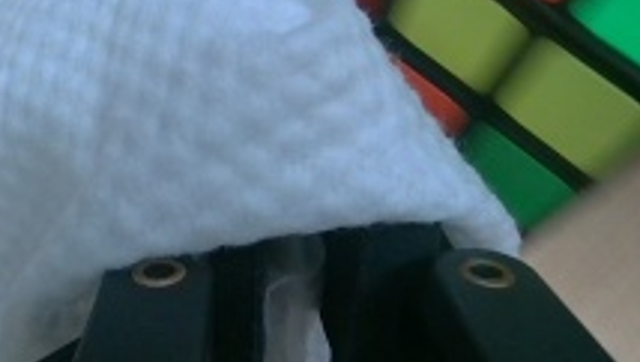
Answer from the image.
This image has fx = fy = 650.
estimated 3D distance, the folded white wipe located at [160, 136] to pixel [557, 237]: 91 millimetres
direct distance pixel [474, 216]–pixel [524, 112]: 37 millimetres
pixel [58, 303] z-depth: 78 millimetres
